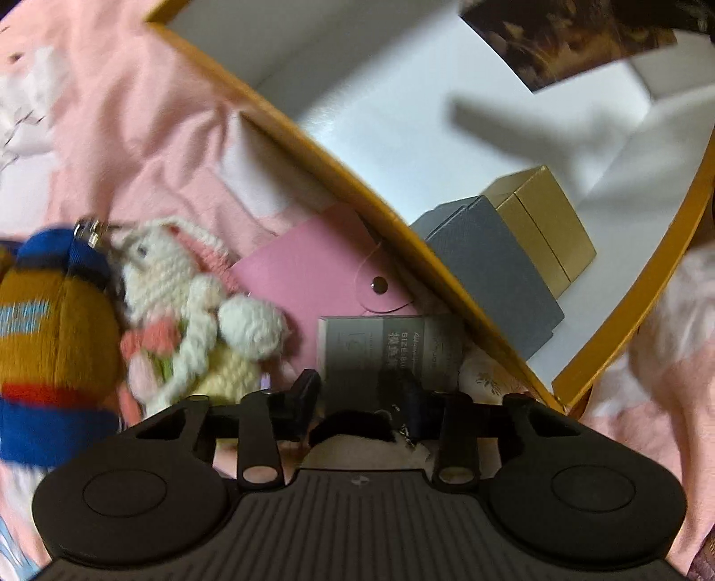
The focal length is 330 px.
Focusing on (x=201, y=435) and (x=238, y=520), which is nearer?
(x=238, y=520)

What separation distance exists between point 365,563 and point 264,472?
3.2cm

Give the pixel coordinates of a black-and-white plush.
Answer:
[357,438]

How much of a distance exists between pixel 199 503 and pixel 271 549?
17 mm

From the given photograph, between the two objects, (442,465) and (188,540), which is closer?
(188,540)

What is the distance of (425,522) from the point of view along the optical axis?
0.049 m

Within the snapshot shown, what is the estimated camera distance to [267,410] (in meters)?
0.092

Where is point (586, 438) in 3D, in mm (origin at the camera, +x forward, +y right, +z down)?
(63, 55, 33)

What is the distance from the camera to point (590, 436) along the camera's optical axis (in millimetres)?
64

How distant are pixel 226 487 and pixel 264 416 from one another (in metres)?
0.032

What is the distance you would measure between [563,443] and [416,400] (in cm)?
5.3

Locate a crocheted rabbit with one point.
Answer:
[187,308]

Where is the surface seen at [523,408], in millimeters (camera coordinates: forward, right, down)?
(85, 46, 30)

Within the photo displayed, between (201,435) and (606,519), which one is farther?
(201,435)

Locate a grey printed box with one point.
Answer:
[384,348]

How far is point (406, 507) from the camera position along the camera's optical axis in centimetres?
5.3

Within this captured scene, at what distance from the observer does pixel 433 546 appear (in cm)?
4.3

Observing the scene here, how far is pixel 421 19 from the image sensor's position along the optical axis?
0.224 m

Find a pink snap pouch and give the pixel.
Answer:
(312, 273)

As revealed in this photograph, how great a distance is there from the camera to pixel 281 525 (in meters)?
0.047

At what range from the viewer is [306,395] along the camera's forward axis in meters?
0.117
